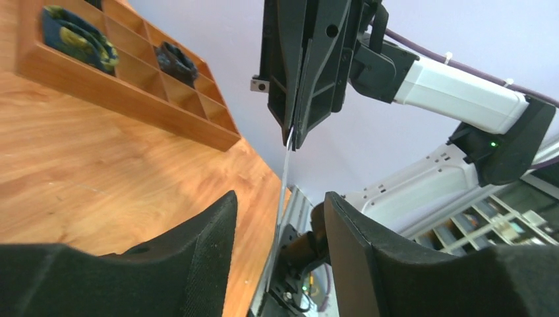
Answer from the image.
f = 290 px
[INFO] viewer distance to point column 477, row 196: 72.2 centimeters
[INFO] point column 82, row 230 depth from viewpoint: 26.8 centimeters
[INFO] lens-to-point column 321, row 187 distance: 81.6 centimeters
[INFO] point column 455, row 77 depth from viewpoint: 32.5 centimeters
